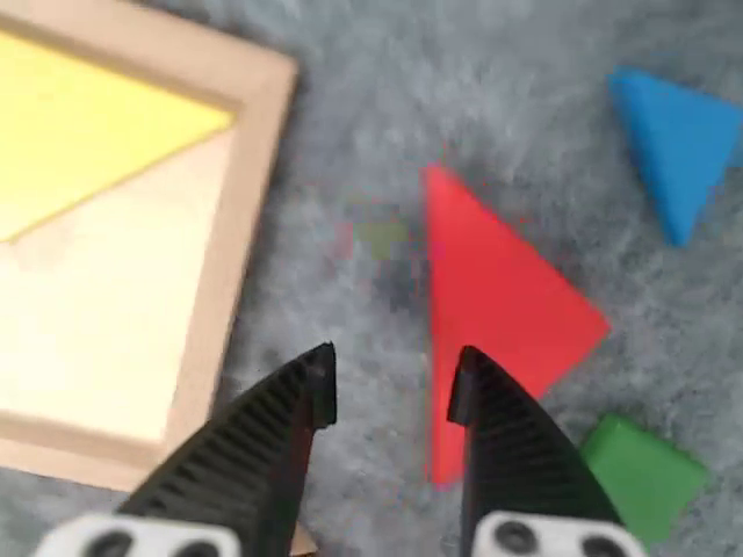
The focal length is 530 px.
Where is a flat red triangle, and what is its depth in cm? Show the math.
Pixel: (499, 302)
Opposite edges: (432, 325), (606, 320)
Size in pixels = sqrt((606 - 432)^2 + (325 - 320)^2) = 174 px
Physical size: about 4.7 cm
Depth = focal length * physical size / size in pixels = 530 * 4.7 / 174 = 14.3 cm
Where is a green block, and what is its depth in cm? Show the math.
Pixel: (639, 476)
Opposite edges: (584, 442), (681, 511)
Size in pixels = sqrt((681 - 584)^2 + (511 - 442)^2) = 119 px
Physical size: about 3.6 cm
Depth = focal length * physical size / size in pixels = 530 * 3.6 / 119 = 16.0 cm
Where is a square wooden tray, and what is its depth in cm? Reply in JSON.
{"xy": [250, 209], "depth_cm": 12.6}
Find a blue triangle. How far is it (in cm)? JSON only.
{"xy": [673, 139], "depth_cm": 12.5}
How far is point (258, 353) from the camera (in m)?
0.145
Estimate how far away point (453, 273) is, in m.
0.138
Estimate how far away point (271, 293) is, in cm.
14.1
